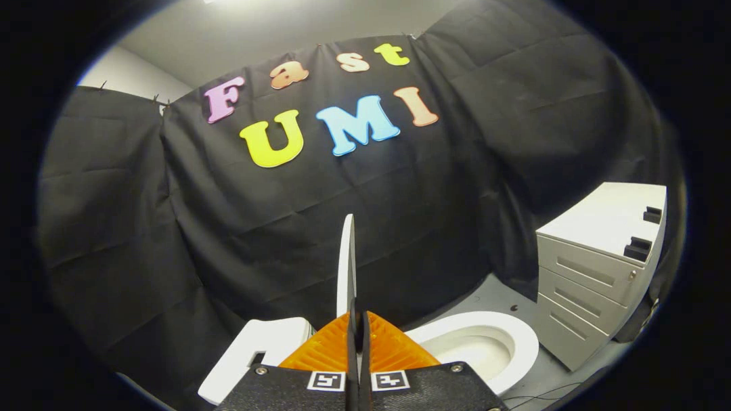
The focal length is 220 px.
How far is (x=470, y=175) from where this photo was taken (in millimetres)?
1183

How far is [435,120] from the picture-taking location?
1.158m

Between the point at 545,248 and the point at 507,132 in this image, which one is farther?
the point at 507,132

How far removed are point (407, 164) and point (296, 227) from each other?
65.2 centimetres

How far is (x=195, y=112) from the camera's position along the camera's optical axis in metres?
0.931

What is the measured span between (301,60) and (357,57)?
358 mm

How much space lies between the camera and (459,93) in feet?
3.649

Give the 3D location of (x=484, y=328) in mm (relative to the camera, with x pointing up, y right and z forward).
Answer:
(-348, 303, 414)

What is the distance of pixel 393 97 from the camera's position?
3.701 ft

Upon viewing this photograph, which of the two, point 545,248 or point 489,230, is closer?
point 545,248

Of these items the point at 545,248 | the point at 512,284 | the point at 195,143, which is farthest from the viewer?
the point at 512,284

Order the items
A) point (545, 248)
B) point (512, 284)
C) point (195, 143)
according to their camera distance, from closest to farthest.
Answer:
point (545, 248) → point (195, 143) → point (512, 284)

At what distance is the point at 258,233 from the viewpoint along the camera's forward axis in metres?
0.952

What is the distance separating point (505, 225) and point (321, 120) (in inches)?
49.04

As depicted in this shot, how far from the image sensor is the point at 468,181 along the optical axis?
46.89 inches

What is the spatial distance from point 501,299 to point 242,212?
4.952 ft

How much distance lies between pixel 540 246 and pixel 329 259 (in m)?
0.863

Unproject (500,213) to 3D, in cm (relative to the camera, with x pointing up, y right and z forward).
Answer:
(-4.3, 81.3, 116.3)

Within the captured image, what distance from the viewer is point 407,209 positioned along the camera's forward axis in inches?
42.83

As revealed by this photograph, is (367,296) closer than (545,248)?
No

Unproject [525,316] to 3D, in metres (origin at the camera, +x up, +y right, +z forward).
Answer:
(-0.632, 0.829, 0.773)

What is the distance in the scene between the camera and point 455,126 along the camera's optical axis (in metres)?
1.153

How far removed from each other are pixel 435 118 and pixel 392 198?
61.4 cm
